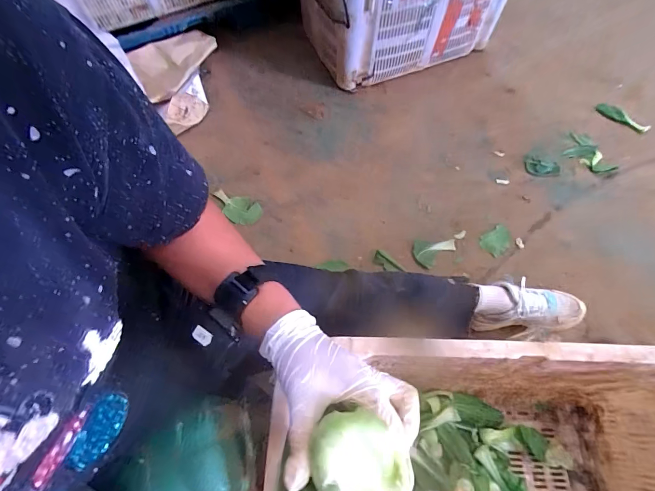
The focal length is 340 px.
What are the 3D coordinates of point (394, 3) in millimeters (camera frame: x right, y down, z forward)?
(185, -667, 938)

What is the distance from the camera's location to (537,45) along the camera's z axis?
116.8 cm

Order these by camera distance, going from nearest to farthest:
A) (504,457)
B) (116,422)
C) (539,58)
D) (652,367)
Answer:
1. (116,422)
2. (652,367)
3. (504,457)
4. (539,58)

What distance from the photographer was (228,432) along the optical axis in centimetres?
44.5

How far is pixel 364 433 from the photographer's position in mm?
226

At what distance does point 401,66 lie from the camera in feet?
3.846

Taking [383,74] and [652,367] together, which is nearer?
[652,367]

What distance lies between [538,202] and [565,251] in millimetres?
150

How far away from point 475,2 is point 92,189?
1254 millimetres

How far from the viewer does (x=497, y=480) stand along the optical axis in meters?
0.647

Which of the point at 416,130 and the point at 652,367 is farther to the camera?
the point at 416,130

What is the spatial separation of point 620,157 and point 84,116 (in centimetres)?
131.4

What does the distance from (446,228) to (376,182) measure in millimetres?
260

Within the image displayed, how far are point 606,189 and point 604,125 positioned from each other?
243 millimetres

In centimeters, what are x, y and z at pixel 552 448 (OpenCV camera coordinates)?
(44.8, 40.3, 67.6)

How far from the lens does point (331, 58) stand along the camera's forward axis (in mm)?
1137

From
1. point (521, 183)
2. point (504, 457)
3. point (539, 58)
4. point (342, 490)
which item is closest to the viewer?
point (342, 490)

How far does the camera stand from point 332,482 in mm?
219

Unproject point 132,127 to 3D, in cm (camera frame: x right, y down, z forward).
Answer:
(-12.5, -7.6, 21.9)

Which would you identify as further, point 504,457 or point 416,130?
point 416,130

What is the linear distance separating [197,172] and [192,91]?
38.12 inches

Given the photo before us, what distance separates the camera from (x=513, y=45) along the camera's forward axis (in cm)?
117.7

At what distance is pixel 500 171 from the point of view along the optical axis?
3.355ft
